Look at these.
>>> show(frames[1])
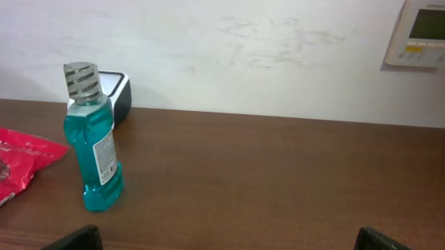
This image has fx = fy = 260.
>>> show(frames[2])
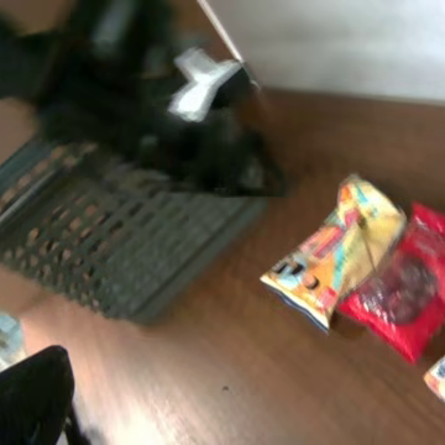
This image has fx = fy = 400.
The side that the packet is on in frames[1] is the left.
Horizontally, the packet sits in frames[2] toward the right.
